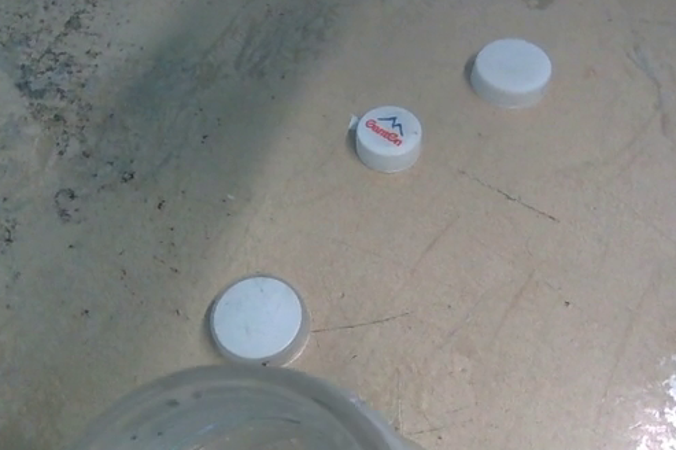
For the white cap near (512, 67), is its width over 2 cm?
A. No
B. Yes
B. Yes
